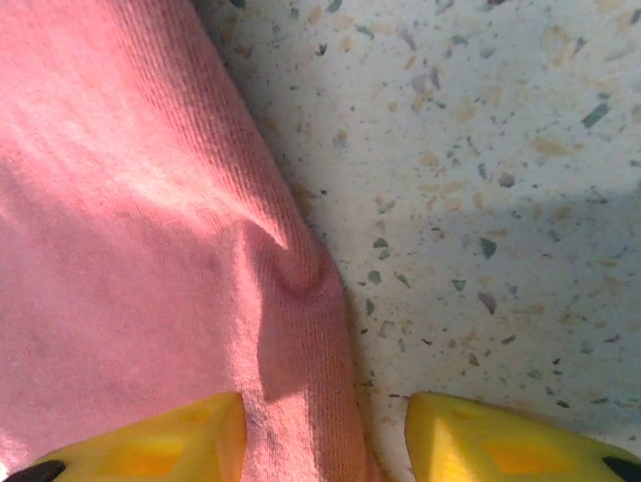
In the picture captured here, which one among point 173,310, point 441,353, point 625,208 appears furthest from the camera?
point 173,310

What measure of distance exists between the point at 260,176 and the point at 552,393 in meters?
0.064

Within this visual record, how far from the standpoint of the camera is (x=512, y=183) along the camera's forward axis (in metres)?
0.066

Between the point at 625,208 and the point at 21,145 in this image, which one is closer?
the point at 625,208

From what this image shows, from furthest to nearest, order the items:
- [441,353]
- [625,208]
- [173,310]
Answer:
[173,310] → [441,353] → [625,208]

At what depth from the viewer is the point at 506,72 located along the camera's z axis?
0.061 m

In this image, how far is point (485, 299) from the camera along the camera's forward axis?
0.243ft

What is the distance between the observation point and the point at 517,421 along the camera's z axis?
0.075m

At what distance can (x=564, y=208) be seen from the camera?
0.064 metres

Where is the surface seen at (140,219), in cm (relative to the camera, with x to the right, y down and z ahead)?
(-4.0, -0.5, 9.6)

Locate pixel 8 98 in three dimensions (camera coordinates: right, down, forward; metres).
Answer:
(-0.071, -0.032, 0.100)

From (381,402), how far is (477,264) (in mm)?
38

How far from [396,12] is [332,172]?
2.6cm

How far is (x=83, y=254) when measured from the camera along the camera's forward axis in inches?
4.26

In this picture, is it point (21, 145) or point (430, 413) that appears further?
point (21, 145)

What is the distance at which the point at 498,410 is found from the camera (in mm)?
79

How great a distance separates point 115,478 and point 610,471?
0.069 m

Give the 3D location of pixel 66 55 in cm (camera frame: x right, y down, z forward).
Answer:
(-5.0, -3.6, 8.6)

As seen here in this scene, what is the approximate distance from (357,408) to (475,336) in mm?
32

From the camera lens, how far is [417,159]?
7.0cm

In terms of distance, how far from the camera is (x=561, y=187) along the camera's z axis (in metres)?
0.063

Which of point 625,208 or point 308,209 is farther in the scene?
point 308,209

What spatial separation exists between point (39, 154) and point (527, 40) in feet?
0.338
